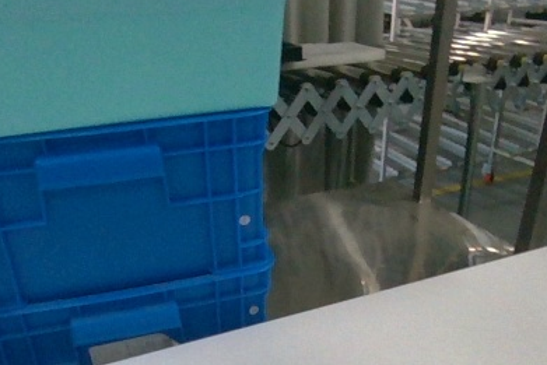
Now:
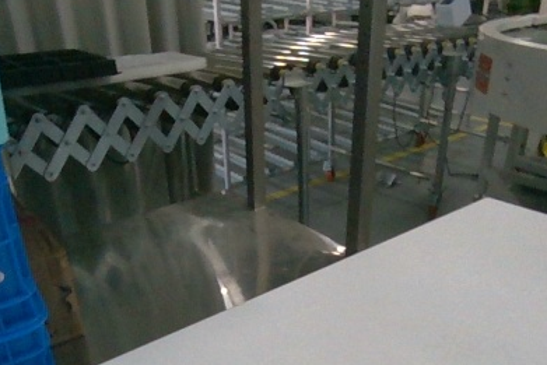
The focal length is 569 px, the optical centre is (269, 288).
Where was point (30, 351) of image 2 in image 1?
[256, 289]
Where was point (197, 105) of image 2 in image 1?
[374, 95]
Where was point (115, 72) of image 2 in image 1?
[300, 58]
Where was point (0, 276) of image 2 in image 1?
[247, 219]
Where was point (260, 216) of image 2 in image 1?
[424, 208]
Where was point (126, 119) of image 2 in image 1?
[307, 103]
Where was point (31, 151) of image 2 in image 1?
hidden
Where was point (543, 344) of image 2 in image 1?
out of view
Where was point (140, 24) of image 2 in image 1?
[323, 15]
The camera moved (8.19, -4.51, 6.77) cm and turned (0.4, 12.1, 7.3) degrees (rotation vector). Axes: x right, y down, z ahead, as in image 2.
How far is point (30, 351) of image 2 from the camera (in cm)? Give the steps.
Same point in image 1: (256, 289)
Lens distortion: small
Corrected for the turn = (256, 289) rotated by (-0.4, -12.1, -7.3) degrees = (134, 303)
Parallax in x = 134 - 30 = 104 px
Pixels from centre = 134 - 269 = -135 px
Depth = (focal length · move right - pixels from centre · move ahead) / parallax = (569 · 8.19 - (-135) · 6.77) / 104 = (4660.11 - (-913.95)) / 104 = 5574.06 / 104 = 53.6 cm
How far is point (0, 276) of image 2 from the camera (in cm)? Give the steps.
Same point in image 1: (247, 219)
Lens distortion: small
Corrected for the turn = (247, 219) rotated by (-0.4, -12.1, -7.3) degrees = (115, 232)
Parallax in x = 115 - 0 = 115 px
Pixels from centre = 115 - 269 = -154 px
Depth = (focal length · move right - pixels from centre · move ahead) / parallax = (569 · 8.19 - (-154) · 6.77) / 115 = (4660.11 - (-1042.58)) / 115 = 5702.69 / 115 = 49.6 cm
